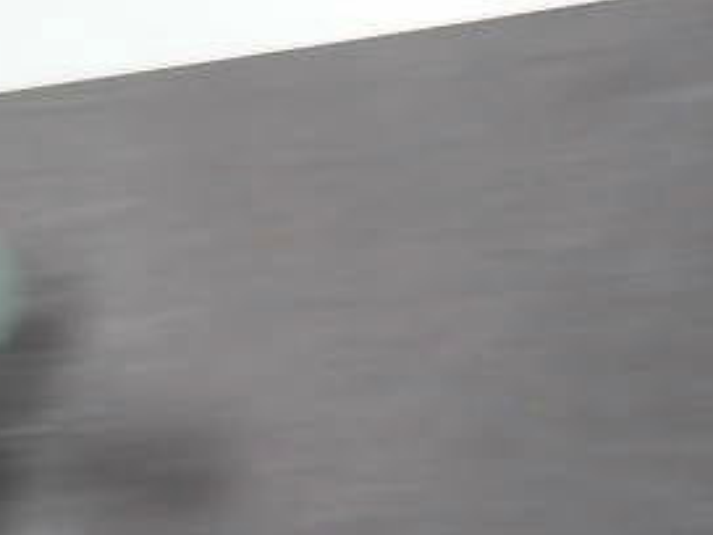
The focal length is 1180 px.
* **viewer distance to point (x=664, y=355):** 15.7 in
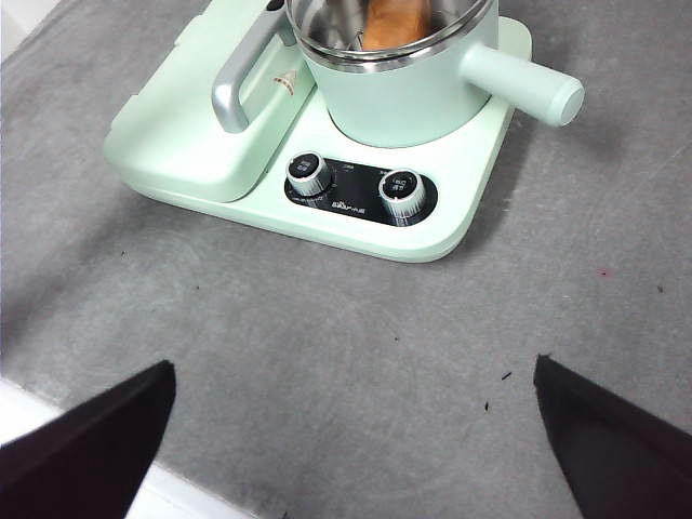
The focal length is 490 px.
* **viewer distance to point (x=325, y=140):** 17.2 in
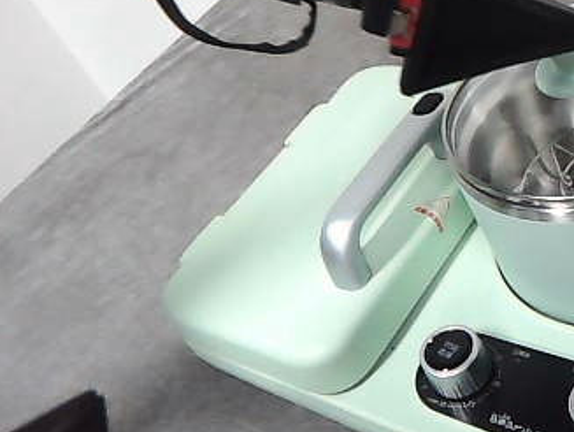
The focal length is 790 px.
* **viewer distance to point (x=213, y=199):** 29.9 in
